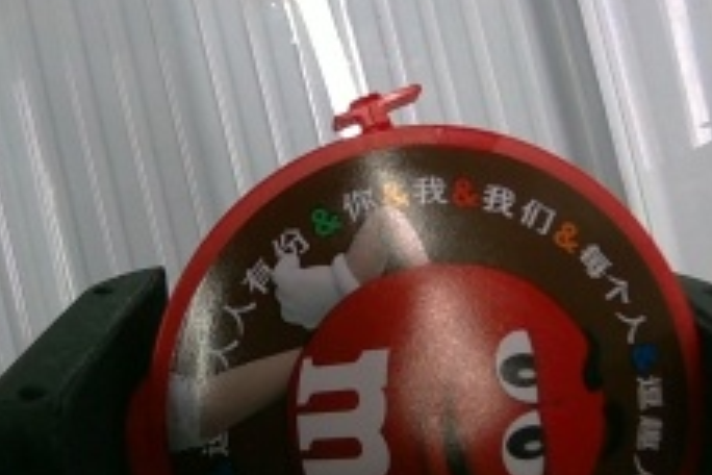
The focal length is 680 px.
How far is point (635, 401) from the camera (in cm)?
6.8
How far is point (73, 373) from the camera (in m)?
0.07
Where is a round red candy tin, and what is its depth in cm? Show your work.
Pixel: (420, 410)
Endpoints: (165, 329), (690, 467)
Apparent size = √((690 - 165)² + (467 - 329)²) = 543 px
Actual size ≈ 5.6 cm
Distance = focal length × actual size / apparent size = 680 × 5.6 / 543 = 7.0 cm
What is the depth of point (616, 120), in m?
0.16
